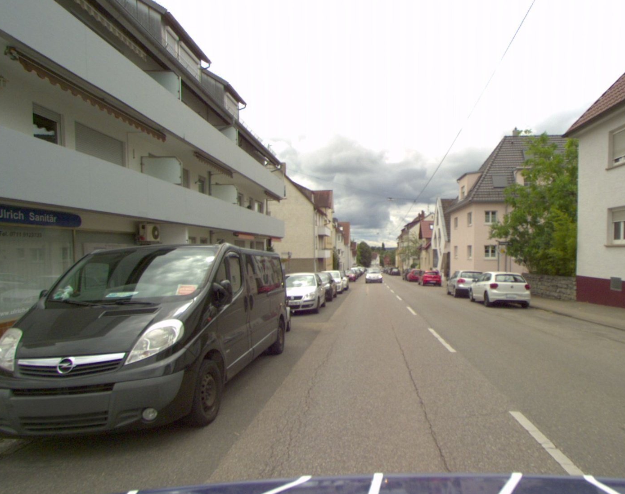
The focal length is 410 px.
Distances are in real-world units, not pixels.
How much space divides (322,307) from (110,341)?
43.1 feet

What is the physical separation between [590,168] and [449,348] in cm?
1249

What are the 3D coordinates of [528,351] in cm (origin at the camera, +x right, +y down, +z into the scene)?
(427, 206, 740)

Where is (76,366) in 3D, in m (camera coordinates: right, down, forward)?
(-1.94, 1.03, 3.79)

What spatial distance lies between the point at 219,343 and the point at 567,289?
58.3ft

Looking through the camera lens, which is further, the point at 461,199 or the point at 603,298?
the point at 461,199

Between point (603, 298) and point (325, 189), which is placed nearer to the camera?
point (603, 298)

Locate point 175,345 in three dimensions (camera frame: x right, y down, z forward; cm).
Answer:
(-123, 92, 403)

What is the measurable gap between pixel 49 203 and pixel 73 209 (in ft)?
2.04

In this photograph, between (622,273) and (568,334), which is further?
(622,273)

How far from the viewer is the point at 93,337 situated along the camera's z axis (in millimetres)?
4045

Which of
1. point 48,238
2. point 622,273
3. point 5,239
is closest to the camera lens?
point 5,239

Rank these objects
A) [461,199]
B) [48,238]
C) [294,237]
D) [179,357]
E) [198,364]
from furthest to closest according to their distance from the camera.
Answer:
[294,237] > [461,199] > [48,238] > [198,364] > [179,357]

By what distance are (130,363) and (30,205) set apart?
5.75m

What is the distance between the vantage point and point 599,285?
14435mm

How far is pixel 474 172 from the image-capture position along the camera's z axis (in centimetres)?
3584

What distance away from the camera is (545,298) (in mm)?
19376

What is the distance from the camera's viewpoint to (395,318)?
1303 cm

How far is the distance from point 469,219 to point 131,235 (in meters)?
29.2

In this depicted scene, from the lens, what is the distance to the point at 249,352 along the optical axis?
5836 mm

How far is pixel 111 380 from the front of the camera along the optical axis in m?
3.62

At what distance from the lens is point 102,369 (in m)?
3.75

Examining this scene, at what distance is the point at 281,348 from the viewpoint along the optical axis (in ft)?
25.9
